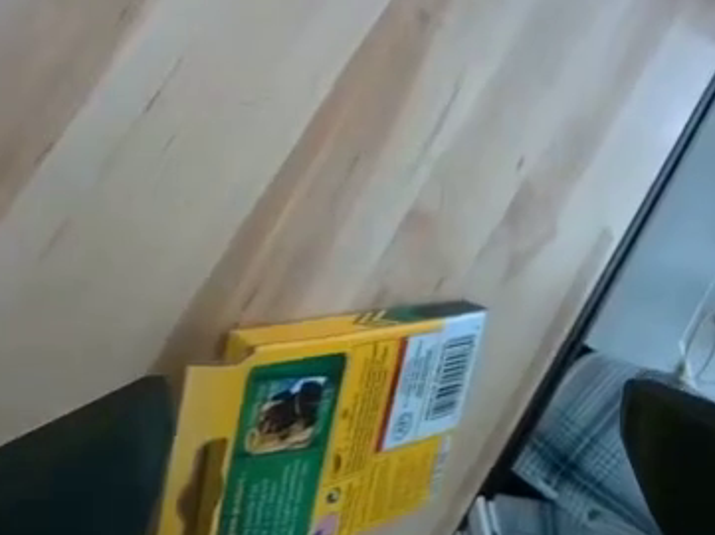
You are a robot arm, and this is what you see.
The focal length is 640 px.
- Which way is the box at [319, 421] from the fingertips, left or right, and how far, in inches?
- My estimate is 0.6 inches to the left.
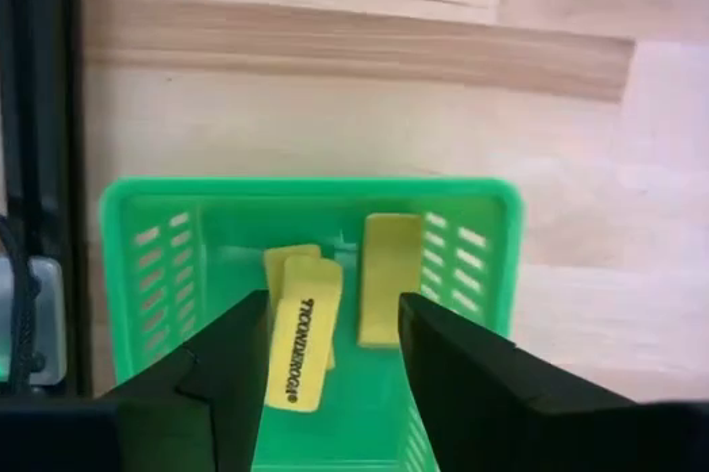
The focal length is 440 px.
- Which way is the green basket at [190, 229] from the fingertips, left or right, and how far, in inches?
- My estimate is 2.0 inches to the left.
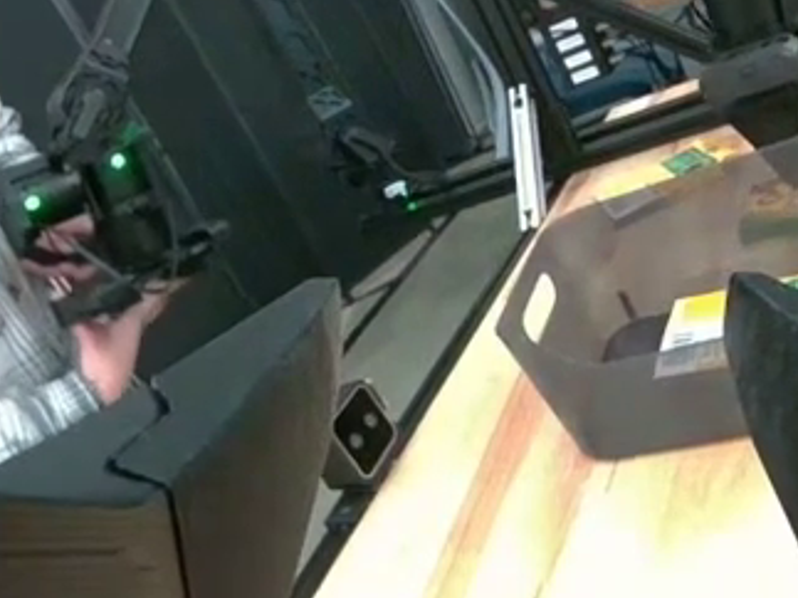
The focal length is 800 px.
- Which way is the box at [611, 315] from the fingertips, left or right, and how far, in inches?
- My estimate is 2.7 inches to the right.
